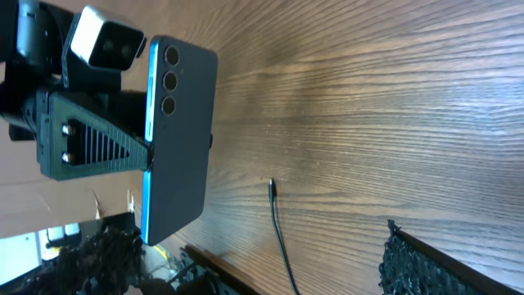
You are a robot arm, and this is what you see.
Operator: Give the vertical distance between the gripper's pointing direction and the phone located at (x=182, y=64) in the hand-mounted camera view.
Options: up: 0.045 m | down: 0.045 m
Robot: up: 0.045 m
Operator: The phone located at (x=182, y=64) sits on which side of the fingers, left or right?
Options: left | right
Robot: left
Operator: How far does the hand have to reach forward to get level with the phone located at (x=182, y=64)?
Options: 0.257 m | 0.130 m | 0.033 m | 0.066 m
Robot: 0.130 m
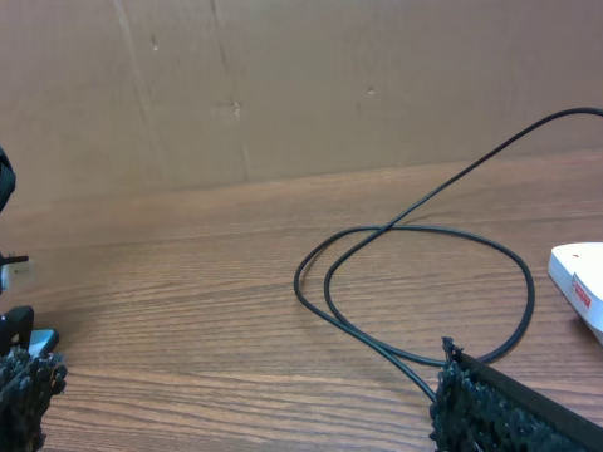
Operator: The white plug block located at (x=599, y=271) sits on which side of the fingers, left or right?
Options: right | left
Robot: right
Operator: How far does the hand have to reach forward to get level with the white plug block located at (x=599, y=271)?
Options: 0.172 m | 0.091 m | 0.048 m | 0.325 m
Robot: 0.172 m
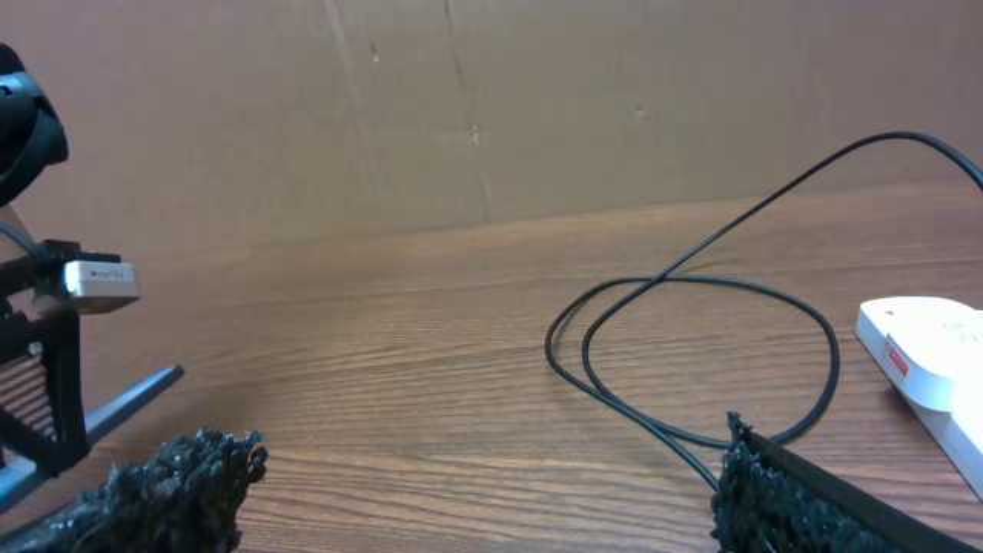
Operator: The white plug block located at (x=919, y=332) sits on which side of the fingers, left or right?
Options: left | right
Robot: right
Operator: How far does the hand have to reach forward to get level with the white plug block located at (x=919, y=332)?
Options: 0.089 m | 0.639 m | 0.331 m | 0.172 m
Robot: 0.172 m
